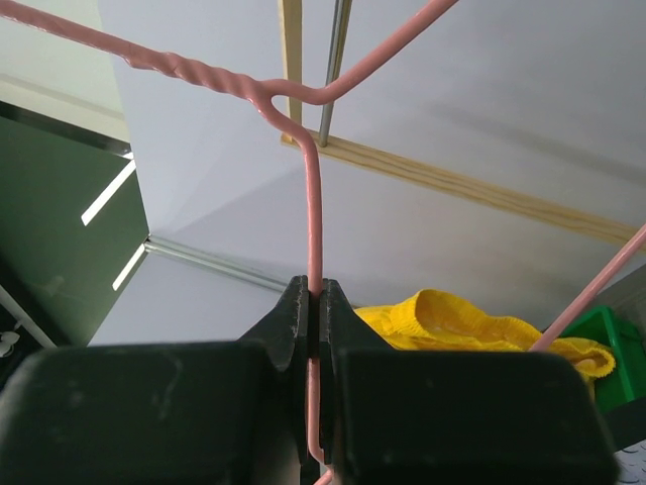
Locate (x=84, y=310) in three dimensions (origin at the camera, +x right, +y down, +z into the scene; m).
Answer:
(-1.250, 0.358, 2.038)

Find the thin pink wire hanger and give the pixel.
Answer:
[313,202]

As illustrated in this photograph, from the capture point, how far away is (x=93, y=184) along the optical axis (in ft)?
4.120

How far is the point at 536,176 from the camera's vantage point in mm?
587

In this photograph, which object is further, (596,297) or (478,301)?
(478,301)

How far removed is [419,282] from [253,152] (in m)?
0.442

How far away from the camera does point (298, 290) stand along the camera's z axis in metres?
0.131

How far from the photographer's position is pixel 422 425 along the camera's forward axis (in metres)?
0.031

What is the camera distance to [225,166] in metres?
0.731

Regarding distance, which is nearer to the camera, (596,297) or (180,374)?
(180,374)

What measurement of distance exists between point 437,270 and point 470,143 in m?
0.312

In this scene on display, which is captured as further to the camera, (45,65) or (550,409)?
(45,65)

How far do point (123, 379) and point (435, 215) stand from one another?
701 millimetres

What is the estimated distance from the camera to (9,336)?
6.545 ft

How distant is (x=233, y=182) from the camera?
0.759m

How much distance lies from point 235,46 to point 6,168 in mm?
1159

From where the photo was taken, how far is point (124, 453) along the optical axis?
29 millimetres

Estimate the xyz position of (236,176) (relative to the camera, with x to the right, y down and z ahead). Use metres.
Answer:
(-0.165, -0.123, 0.743)
